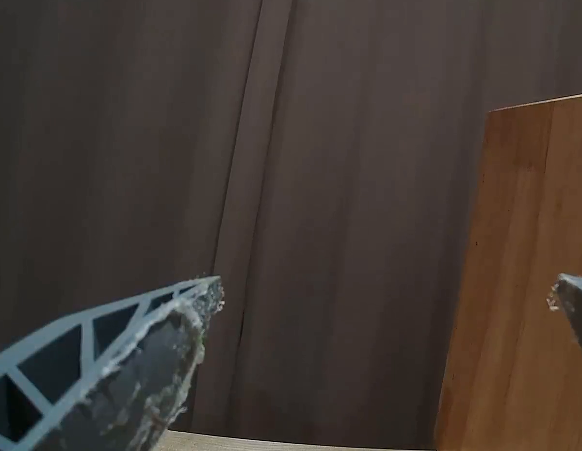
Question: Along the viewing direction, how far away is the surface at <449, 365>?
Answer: 51.7 centimetres.

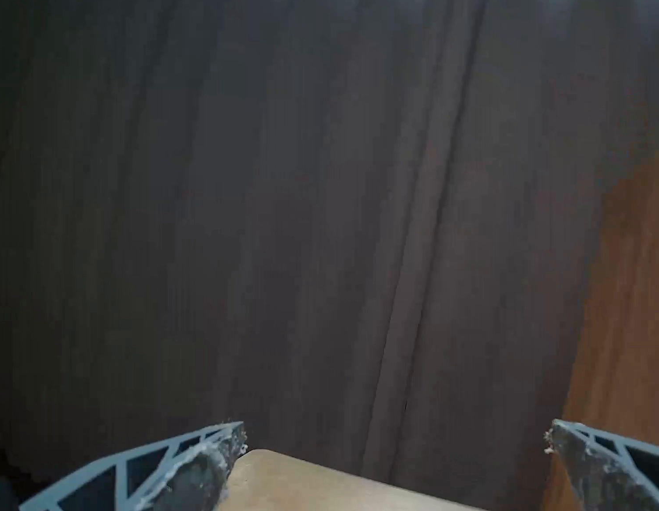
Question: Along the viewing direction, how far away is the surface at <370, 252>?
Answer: 72.8 centimetres.

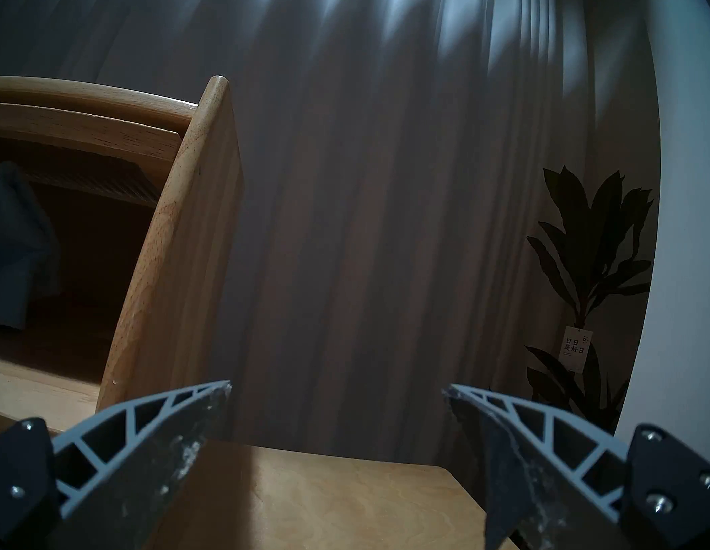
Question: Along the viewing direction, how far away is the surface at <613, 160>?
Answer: 129.6 centimetres.

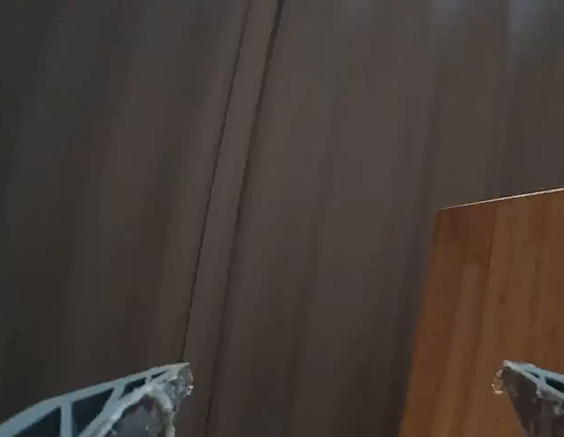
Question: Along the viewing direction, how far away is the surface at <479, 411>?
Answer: 34.2 centimetres.

